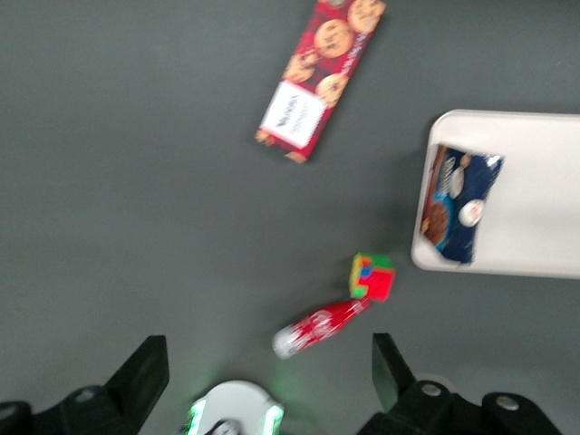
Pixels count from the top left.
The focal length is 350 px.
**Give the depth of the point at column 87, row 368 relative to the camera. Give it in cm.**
~66.7 cm.

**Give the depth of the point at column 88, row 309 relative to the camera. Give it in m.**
~0.627 m.

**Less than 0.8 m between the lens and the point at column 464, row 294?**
Yes.

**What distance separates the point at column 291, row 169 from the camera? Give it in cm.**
~52.5 cm.

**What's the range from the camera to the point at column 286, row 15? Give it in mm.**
~454 mm.

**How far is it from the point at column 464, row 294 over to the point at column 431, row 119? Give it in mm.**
~293 mm.

